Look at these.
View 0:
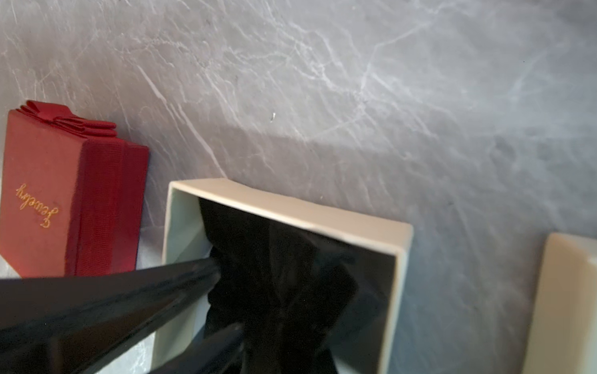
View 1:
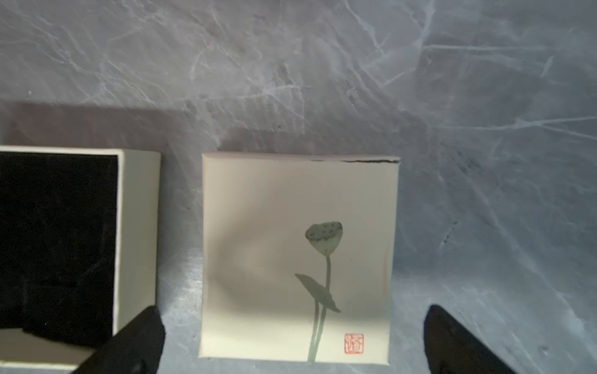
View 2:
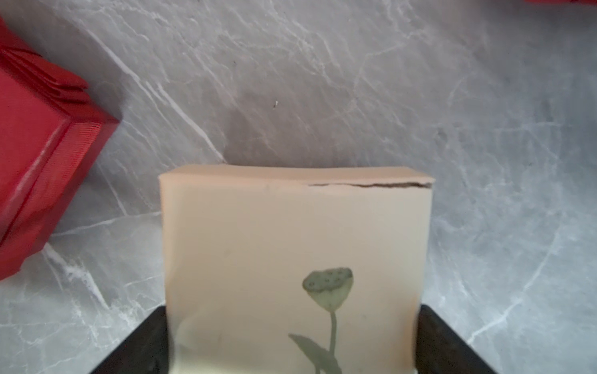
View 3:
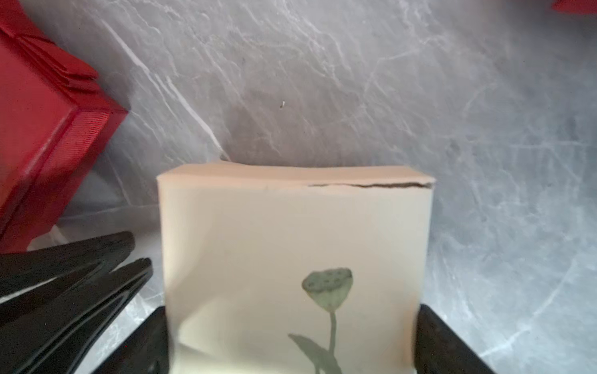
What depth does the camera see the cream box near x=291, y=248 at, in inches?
3.5in
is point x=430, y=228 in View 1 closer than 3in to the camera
no
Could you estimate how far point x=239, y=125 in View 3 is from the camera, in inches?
5.2in
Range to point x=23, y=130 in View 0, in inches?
5.6in
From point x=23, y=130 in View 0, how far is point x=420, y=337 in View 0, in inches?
8.4in
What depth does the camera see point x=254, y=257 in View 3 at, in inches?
3.5in
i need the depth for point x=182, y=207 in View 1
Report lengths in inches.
5.6in
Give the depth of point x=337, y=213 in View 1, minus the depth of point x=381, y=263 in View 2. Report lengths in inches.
1.2in
